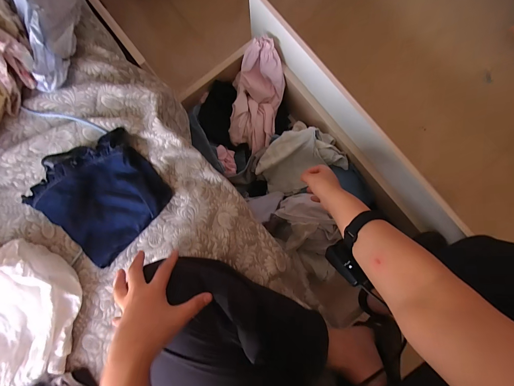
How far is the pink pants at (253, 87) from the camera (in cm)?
76.5
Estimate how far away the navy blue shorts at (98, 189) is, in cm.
49.0
